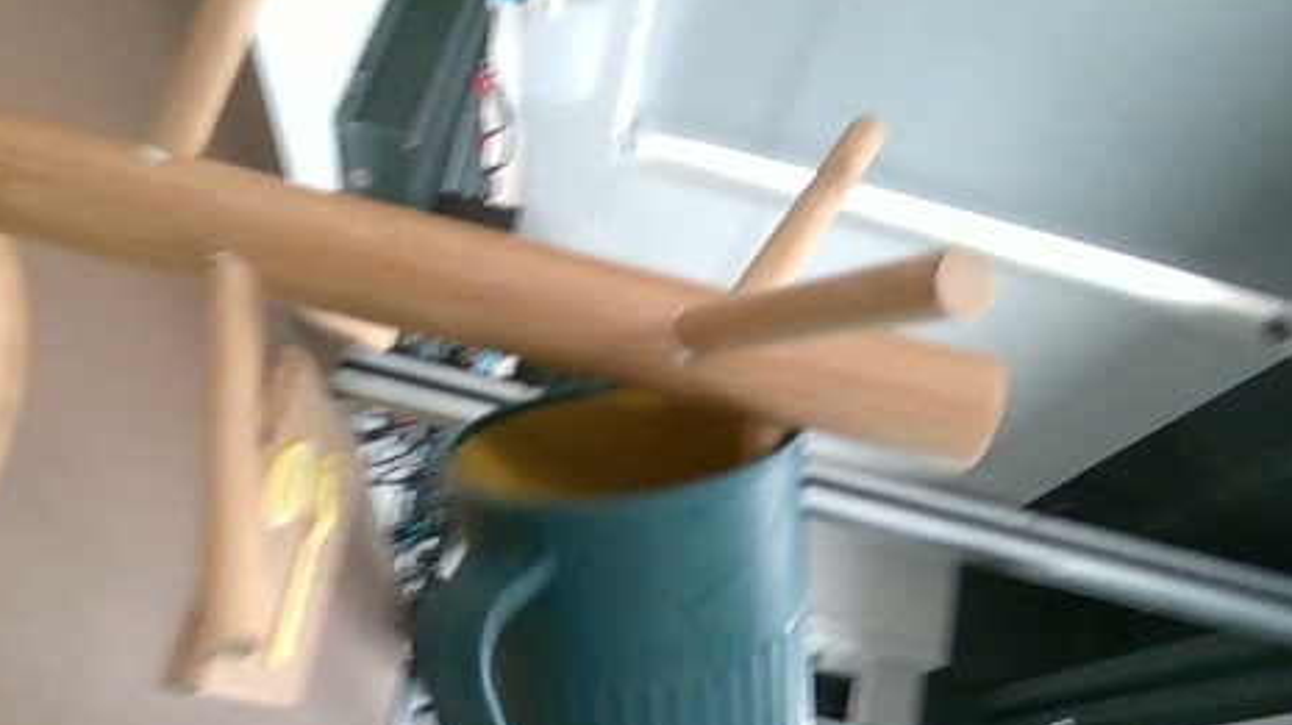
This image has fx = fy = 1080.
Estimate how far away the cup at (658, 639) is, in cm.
22.5
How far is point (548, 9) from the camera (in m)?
1.191
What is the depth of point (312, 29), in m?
0.649
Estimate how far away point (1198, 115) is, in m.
2.930
